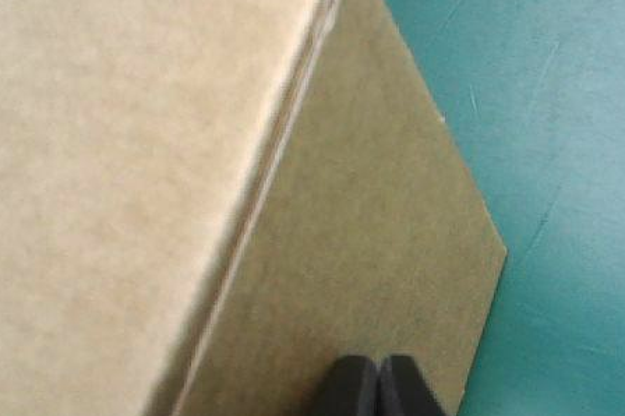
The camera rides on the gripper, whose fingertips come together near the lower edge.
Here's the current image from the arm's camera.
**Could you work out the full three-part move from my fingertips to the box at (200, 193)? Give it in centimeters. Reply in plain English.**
My fingers reach the box once I move 2.2 centimeters left, 4.7 centimeters up and 2.1 centimeters back.

